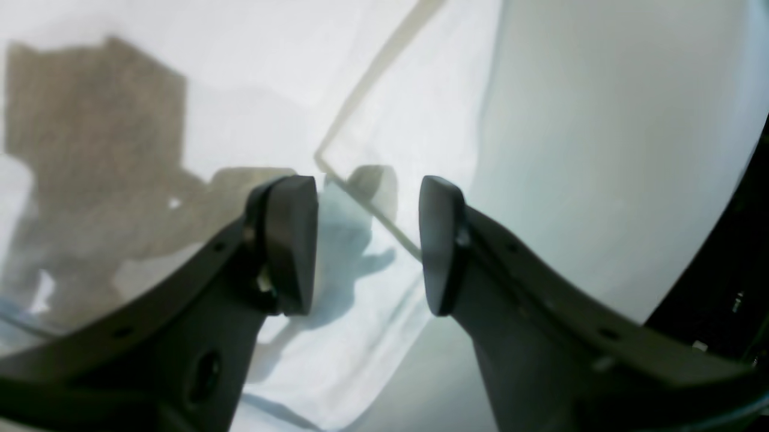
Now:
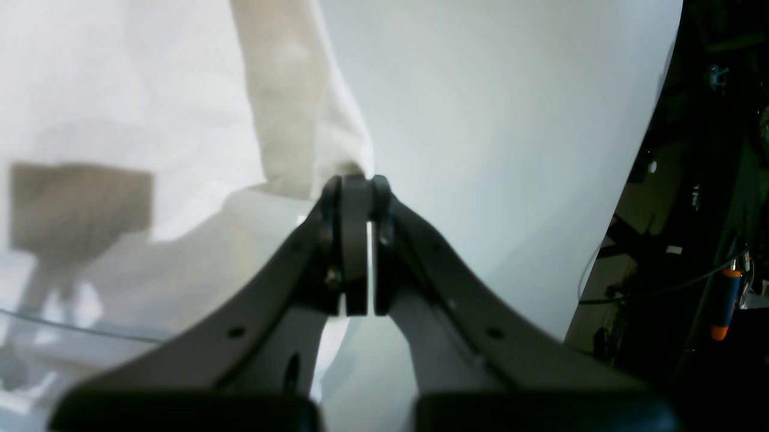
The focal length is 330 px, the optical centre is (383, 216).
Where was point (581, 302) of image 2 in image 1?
hidden
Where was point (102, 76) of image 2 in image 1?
[193, 67]
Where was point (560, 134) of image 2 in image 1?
[635, 209]
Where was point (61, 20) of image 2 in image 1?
out of view
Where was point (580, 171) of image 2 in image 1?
[640, 249]
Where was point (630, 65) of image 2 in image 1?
[722, 148]
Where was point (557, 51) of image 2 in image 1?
[663, 123]
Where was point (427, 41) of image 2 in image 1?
[545, 90]
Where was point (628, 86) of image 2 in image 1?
[712, 170]
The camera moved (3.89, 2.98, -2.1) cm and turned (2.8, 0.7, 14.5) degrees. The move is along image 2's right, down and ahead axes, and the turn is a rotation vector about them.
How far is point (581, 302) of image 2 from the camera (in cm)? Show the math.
Same point in image 1: hidden, so can't triangulate
Estimated depth ≈ 37.0 cm
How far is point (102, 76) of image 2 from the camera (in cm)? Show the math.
Same point in image 1: (193, 67)
Lens distortion: small
Without the rotation = (193, 67) rotated by (-2.8, -0.7, -14.5) degrees = (162, 137)
Disparity in y = 137 − 76 = 61 px
Pixels from centre = 137 − 216 = -79 px
Depth = (focal length × move down − pixels from centre × move ahead) ÷ disparity = (330 × 2.98 − (-79) × (-2.1)) ÷ 61 = (983.4 − 165.9) ÷ 61 = 817.5 ÷ 61 = 13.4 cm
